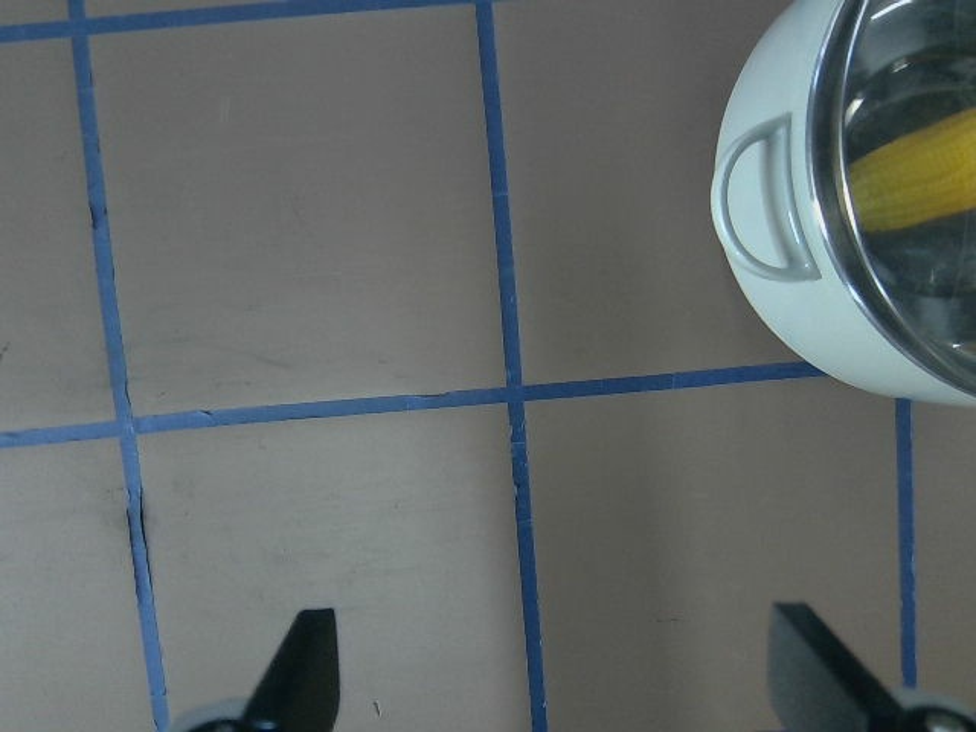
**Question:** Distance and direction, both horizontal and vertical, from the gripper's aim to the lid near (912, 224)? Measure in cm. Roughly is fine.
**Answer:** right 20cm, then up 11cm

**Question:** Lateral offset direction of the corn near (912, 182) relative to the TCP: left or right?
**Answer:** right

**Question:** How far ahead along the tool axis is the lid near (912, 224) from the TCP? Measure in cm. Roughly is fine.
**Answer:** 21cm

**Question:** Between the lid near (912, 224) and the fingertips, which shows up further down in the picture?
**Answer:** the fingertips

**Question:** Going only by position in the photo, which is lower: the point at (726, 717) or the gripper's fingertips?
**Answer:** the point at (726, 717)

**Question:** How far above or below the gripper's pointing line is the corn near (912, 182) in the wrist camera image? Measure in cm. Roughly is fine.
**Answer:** up 13cm

